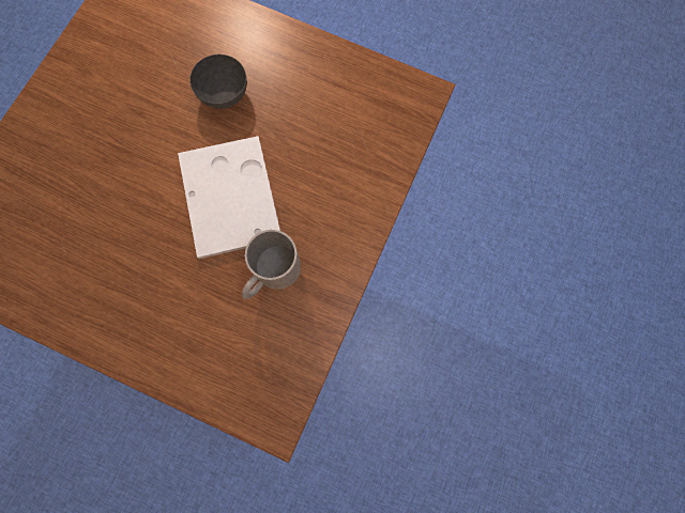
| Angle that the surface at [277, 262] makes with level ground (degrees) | 0 deg |
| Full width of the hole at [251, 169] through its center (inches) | 1.5 inches |
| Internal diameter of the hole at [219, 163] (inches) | 1.2 inches |
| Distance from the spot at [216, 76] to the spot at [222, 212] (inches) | 10.2 inches |
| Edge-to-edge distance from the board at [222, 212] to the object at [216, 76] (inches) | 2.3 inches |
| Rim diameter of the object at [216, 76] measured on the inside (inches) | 3.7 inches |
